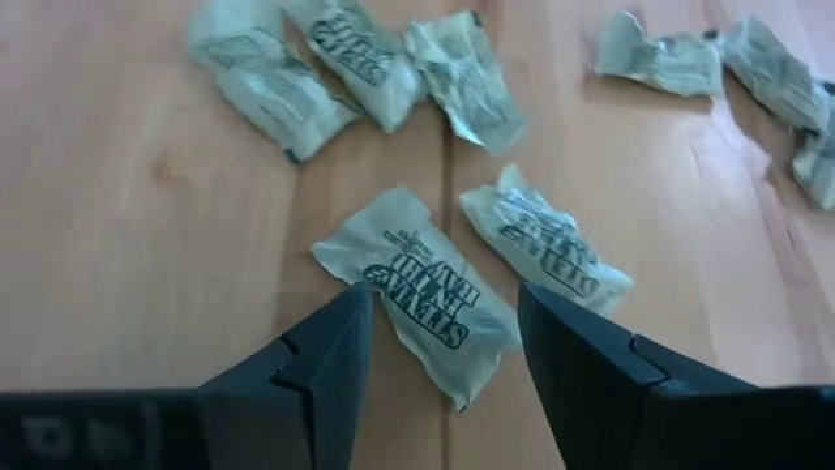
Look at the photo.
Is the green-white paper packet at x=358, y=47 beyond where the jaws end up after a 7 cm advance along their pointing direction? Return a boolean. False
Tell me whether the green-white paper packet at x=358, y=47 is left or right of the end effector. Left for the green-white paper packet at x=358, y=47.
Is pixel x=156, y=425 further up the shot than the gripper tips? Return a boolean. False.
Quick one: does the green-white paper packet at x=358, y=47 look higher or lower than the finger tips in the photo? The green-white paper packet at x=358, y=47 is higher in the photo.
